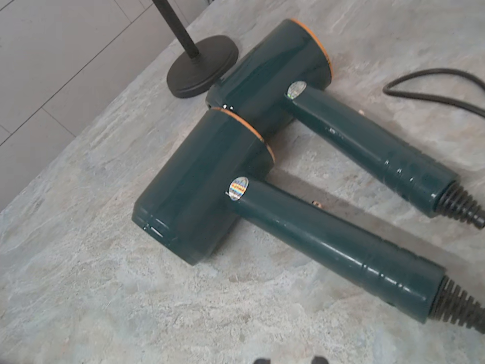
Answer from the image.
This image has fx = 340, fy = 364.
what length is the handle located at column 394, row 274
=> 16.0 cm
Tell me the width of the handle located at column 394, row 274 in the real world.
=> 3.1 cm
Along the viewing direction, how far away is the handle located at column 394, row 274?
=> 19.9 cm
